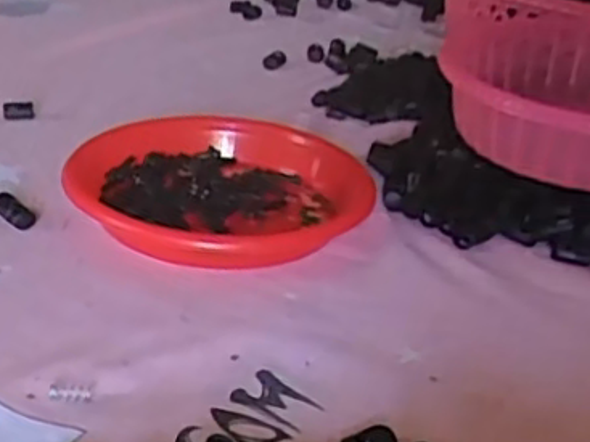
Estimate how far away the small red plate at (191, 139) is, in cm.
50.4
